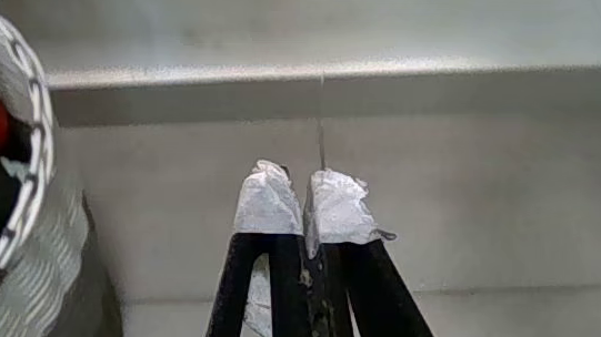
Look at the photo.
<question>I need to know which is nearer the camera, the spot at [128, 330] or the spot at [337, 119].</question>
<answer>The spot at [128, 330]</answer>
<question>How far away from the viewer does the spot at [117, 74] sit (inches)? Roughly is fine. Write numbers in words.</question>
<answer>Thirty-three inches</answer>
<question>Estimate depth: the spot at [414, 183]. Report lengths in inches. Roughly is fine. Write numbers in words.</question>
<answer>Thirty-three inches</answer>
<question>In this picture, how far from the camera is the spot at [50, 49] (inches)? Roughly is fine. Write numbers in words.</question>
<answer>Thirty-one inches</answer>
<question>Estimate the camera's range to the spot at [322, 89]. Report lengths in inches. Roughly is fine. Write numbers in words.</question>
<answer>Thirty-four inches</answer>
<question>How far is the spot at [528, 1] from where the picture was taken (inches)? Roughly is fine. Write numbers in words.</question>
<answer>Thirty-one inches</answer>
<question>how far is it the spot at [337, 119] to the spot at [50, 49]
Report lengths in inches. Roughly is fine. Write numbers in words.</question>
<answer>Fourteen inches</answer>
